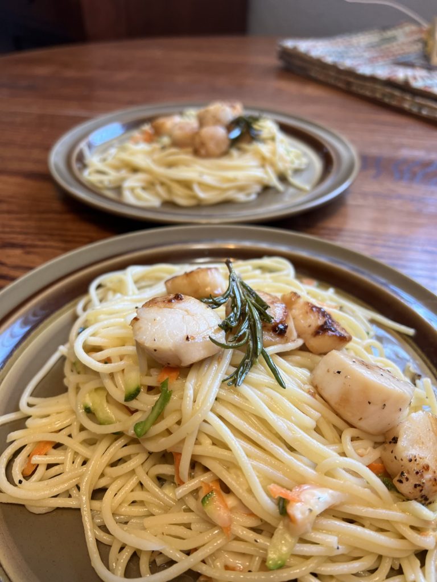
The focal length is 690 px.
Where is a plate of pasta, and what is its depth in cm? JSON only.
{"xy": [202, 164], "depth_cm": 56.1}
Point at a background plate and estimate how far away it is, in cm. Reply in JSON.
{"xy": [265, 208], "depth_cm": 50.1}
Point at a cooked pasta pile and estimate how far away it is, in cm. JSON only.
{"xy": [197, 172], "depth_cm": 54.7}
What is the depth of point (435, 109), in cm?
67.4
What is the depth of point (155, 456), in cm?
35.2
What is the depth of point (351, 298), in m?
0.413
